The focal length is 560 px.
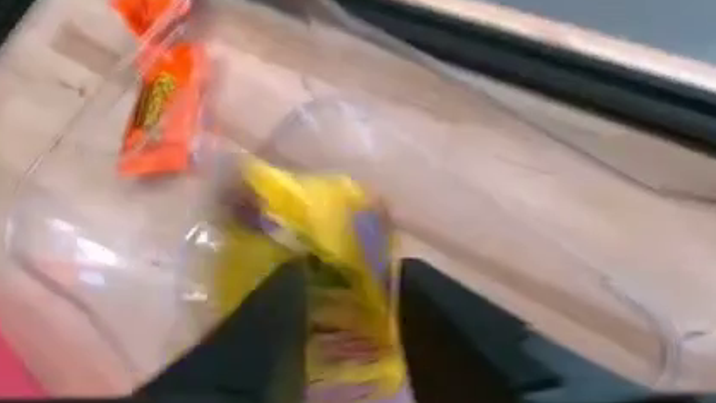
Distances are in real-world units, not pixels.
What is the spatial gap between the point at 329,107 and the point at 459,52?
79 millimetres

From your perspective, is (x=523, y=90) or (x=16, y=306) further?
(x=16, y=306)

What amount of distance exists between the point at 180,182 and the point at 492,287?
19.3cm

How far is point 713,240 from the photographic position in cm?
25.3

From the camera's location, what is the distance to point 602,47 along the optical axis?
0.29 meters

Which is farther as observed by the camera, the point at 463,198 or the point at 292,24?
the point at 292,24

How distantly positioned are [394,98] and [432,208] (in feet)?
0.23

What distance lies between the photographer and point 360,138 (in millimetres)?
315

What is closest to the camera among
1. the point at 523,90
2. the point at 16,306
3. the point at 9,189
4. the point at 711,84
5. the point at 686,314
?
the point at 686,314

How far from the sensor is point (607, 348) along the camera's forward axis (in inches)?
9.80

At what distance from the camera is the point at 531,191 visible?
0.919 ft

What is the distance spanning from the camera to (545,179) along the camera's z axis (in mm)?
280

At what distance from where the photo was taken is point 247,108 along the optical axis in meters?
0.34

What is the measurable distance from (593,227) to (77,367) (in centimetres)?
28.7

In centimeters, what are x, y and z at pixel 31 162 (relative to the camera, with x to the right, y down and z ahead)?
(-23.5, -2.8, 37.7)

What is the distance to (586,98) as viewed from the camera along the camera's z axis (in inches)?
11.30

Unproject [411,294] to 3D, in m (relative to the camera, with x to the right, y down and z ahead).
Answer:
(0.009, 0.015, 0.094)
